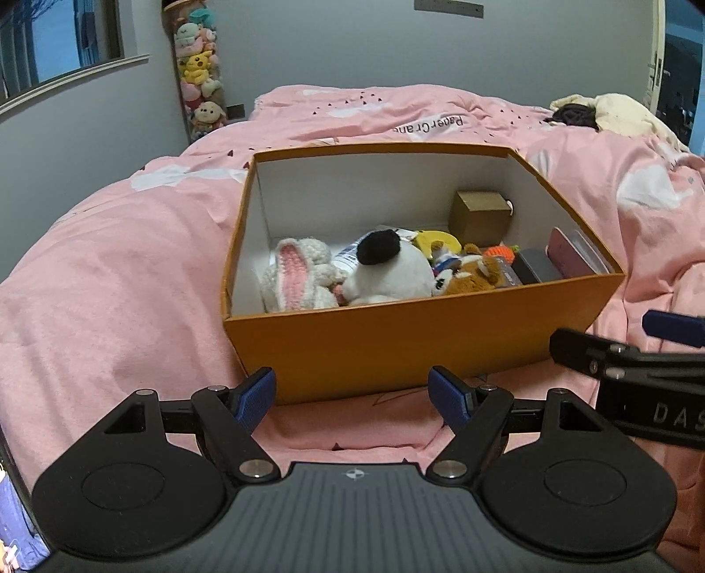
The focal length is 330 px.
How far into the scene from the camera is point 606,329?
0.847ft

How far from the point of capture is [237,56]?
1499mm

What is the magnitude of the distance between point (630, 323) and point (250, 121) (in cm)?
81.6

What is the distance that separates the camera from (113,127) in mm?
1028

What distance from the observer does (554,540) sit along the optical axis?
3.4cm

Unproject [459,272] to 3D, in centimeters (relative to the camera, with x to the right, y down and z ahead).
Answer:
(7.9, -1.6, 24.3)

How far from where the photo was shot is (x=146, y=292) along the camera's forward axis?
180 mm

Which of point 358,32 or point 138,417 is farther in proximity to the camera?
point 358,32

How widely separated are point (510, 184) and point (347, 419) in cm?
31.5

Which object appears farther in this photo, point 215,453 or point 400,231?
point 400,231

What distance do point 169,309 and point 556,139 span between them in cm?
59.4

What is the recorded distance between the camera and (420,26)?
140.0cm

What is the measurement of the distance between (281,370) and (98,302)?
0.126 metres

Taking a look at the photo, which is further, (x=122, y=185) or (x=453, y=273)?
(x=122, y=185)

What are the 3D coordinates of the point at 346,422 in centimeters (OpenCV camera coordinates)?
(-0.7, 10.0, 24.0)

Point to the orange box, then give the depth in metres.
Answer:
(422, 339), 0.206 metres

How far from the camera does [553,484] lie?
4.8 cm

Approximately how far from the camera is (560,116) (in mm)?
803
